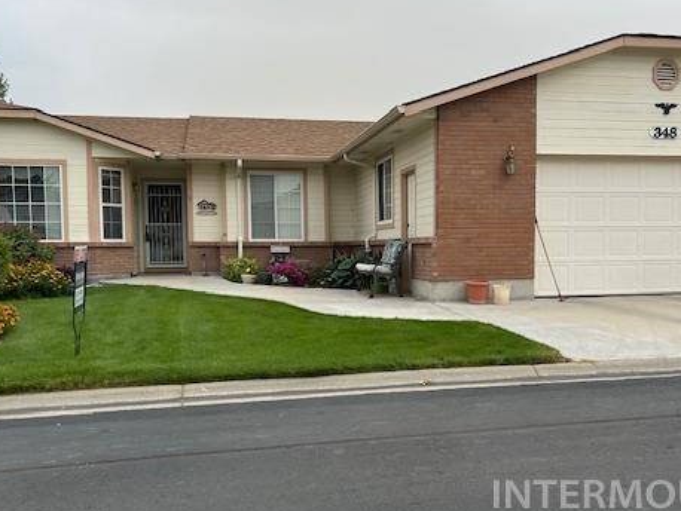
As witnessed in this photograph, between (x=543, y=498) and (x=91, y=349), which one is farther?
(x=91, y=349)

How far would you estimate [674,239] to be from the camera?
14476mm

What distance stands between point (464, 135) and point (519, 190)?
4.94ft

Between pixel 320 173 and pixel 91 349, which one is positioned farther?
pixel 320 173

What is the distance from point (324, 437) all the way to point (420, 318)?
5.62 m

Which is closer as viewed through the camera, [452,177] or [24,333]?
[24,333]

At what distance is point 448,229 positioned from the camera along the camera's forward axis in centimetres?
1343

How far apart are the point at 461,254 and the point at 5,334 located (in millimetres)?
7819

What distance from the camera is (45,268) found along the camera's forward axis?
50.3 feet

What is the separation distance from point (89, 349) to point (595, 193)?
396 inches

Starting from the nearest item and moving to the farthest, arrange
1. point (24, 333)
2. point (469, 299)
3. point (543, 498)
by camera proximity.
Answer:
point (543, 498) < point (24, 333) < point (469, 299)

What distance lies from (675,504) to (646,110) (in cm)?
1175

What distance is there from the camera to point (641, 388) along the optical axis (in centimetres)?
704

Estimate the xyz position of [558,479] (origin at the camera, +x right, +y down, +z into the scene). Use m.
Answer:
(1.38, 1.42, 4.48)

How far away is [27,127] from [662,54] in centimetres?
1453

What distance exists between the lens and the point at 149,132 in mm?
22148

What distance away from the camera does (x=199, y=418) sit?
20.6 ft

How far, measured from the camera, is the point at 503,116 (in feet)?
44.9

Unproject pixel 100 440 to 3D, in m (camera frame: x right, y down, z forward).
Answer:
(-1.87, 1.45, 5.62)

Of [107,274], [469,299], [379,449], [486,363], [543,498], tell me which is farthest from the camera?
[107,274]

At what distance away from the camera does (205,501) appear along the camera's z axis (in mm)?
4289

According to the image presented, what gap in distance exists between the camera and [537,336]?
31.1ft

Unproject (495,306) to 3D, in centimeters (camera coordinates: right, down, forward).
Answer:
(276, 91, 1274)
